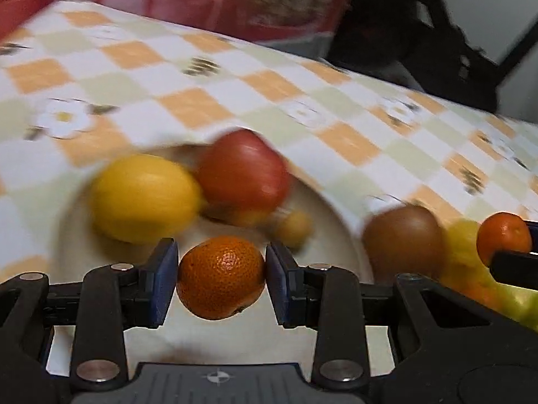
Jaw opening for the lemon at (145, 197)? Answer in centimeters. Tell me briefly. -> Best guess: 6.6 centimeters.
Jaw opening for the apple at (244, 179)? Answer in centimeters. Tell me briefly. -> Best guess: 5.9 centimeters.
If you stretched a string from the apple at (244, 179) straight to the plate at (250, 337), how long would it be? Answer in centimeters. Tell me briefly. -> It comes to 9.6 centimeters.
As seen in the photo, which lies farther from the camera: the apple at (244, 179) or the exercise bike at (382, 40)? Tell me briefly. -> That would be the exercise bike.
